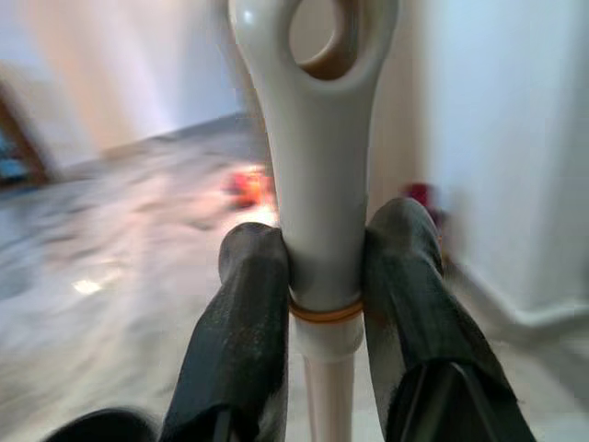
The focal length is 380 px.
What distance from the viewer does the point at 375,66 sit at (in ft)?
0.223

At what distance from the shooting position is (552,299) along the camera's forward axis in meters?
0.793

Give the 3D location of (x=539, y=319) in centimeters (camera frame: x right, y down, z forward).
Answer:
(52.1, 21.6, 80.1)

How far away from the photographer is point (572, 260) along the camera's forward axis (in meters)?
0.752

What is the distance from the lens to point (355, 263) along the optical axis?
9.1 cm

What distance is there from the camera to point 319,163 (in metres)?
0.074

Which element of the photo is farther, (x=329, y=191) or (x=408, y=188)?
(x=408, y=188)

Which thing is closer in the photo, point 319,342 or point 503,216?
point 319,342

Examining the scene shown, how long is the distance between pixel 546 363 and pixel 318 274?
3.113 ft

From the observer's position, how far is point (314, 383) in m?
0.126

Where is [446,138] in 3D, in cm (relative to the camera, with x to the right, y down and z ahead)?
(35.8, -19.0, 89.5)

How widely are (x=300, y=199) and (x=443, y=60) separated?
2.886ft

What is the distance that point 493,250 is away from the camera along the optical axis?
0.838 metres

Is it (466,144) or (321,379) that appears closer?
(321,379)

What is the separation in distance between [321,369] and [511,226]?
0.786 metres

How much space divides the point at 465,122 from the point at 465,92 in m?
0.064

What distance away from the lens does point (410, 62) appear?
905mm

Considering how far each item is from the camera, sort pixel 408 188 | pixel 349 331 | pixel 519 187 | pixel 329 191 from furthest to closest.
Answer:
pixel 408 188 > pixel 519 187 > pixel 349 331 > pixel 329 191

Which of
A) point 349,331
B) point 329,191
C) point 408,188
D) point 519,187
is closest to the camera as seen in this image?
point 329,191

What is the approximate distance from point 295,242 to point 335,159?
0.023 m

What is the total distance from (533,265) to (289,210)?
2.690ft

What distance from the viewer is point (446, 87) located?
0.838 meters

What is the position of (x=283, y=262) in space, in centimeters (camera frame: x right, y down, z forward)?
(-0.3, 0.9, 7.9)
